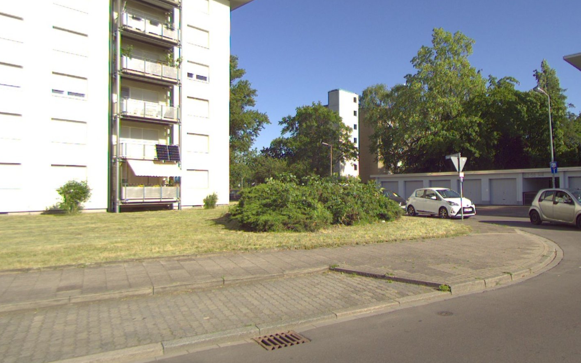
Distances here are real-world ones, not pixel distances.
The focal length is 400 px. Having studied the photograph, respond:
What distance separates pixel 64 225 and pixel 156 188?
51.6 ft

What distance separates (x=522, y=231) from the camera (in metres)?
12.2

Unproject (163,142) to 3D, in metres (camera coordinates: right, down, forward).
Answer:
(-8.75, -2.61, 29.36)

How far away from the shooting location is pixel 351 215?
43.2 feet

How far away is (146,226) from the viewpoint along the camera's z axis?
43.1 ft

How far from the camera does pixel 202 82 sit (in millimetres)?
33772

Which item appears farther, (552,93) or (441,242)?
(552,93)

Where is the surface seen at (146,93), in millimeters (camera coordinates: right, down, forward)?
(-10523, -6297, 31304)

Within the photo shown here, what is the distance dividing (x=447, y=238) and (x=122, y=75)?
85.1 feet

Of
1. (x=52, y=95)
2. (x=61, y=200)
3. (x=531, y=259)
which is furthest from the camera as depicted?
(x=52, y=95)

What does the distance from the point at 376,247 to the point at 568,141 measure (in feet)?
269

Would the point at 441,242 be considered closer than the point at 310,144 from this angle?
Yes

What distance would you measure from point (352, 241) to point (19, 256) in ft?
21.3

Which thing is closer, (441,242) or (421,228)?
(441,242)

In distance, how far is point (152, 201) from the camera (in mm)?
31295

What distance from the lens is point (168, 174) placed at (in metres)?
31.4

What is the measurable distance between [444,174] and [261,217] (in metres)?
28.9

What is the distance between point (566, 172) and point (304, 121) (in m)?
40.4

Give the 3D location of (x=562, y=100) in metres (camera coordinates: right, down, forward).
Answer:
(52.84, -15.15, 73.32)

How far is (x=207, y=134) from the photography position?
34.1 m

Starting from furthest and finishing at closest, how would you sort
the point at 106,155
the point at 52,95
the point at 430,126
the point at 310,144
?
the point at 310,144, the point at 430,126, the point at 106,155, the point at 52,95

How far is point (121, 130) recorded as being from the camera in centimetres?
3002

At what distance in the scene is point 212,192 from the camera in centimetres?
2829
